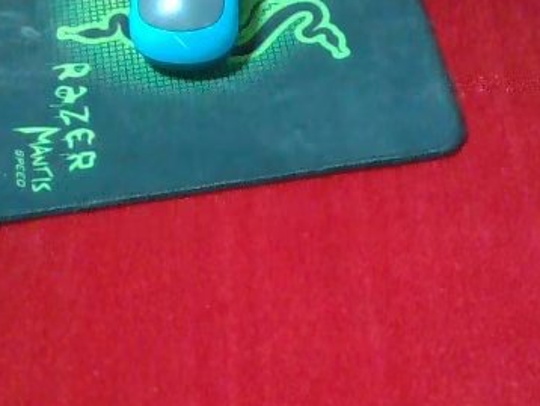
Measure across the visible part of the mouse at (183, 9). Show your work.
Physical size ≈ 5.4 cm
Edge pixels: (130, 9), (239, 9)
Size in the image = 239 − 130 = 109 px
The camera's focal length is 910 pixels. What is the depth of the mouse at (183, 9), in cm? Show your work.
Depth = focal length × physical size / size in the image = 910 × 5.4 / 109 = 45.1 cm
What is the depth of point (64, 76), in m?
0.47
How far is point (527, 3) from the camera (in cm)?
50.0
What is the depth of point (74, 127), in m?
0.45
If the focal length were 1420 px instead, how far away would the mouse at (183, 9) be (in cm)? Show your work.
Depth = focal length × physical size / size in the image = 1420 × 5.4 / 109 = 70.3 cm
